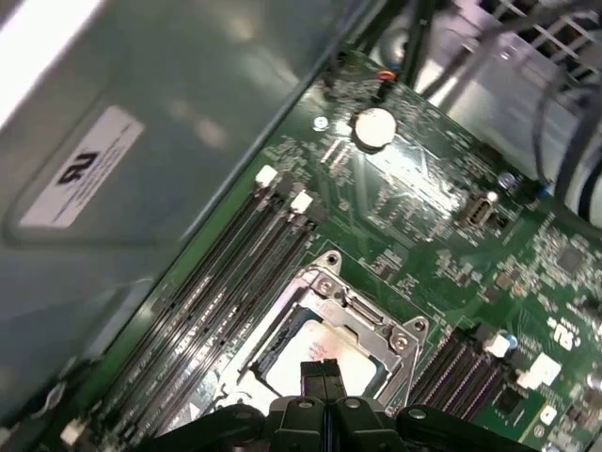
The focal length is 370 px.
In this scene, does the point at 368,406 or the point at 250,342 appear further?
the point at 250,342

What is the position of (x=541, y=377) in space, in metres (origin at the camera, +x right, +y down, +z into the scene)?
(0.125, 0.076, 0.190)

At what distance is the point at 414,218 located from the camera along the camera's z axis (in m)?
0.192

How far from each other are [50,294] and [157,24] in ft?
0.256

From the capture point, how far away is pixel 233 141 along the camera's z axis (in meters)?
0.155

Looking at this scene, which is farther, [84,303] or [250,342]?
[250,342]

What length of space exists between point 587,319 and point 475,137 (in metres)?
0.112

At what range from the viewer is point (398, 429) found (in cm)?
10.8

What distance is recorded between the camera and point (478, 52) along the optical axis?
21.0cm

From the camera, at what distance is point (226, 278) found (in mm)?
187

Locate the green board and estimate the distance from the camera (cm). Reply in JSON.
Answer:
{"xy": [423, 217], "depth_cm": 19.2}

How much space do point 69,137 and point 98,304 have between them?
9.7cm

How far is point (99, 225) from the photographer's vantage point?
0.099 m

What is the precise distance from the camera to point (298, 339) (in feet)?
0.591

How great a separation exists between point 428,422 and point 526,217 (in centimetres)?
13.9

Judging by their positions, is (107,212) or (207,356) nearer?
(107,212)

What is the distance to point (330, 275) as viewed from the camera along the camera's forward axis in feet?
0.608

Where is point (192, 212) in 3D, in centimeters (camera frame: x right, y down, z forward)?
(-4.8, -0.8, 16.9)
